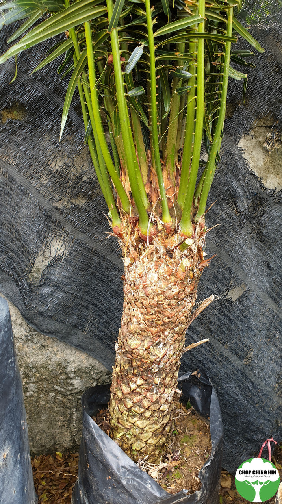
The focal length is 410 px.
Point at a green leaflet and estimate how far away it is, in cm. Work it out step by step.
Pixel: (73, 87)
Edge pixels: (59, 138), (84, 49)
Size in the image = √((84 - 59)² + (138 - 49)²) = 92 px
Actual size ≈ 19.0 cm
Depth = focal length · actual size / size in the image = 410 · 19.0 / 92 = 84.7 cm
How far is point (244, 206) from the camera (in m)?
1.24
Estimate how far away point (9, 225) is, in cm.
115.4
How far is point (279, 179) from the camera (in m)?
1.26
